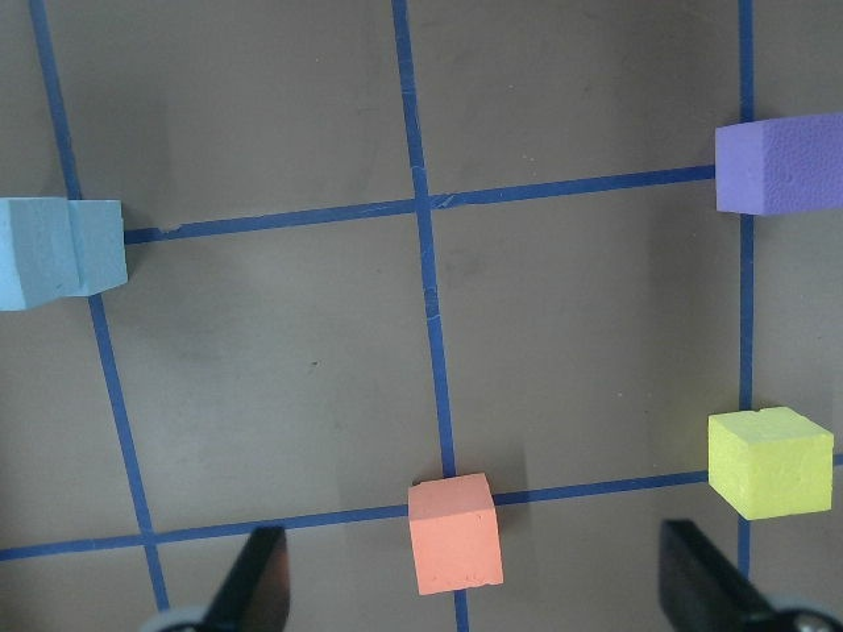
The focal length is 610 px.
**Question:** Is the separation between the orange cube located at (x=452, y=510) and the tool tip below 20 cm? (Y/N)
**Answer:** N

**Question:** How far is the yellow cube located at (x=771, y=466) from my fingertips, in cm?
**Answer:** approx 35.7 cm

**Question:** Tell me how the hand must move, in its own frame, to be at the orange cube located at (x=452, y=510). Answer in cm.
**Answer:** The hand-frame displacement from the fingertips to the orange cube located at (x=452, y=510) is 0.7 cm to the right, 11.1 cm down and 26.7 cm forward.

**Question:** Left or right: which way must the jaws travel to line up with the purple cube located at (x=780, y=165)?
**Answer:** Right, as far as I can tell.

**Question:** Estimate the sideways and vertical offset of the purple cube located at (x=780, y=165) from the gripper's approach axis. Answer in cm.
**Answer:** To center the purple cube located at (x=780, y=165) on the tool axis, the gripper moves 21.0 cm to the right and 12.7 cm up.

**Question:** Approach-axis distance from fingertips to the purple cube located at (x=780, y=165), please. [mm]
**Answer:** The purple cube located at (x=780, y=165) is 238 mm ahead.

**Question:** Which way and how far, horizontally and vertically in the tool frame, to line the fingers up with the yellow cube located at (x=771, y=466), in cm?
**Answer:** The sideways and vertical offset from the gripper's axis to the yellow cube located at (x=771, y=466) is 23.0 cm to the right and 7.7 cm down.

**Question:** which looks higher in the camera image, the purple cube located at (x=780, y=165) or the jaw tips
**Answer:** The purple cube located at (x=780, y=165) is higher in the camera image.

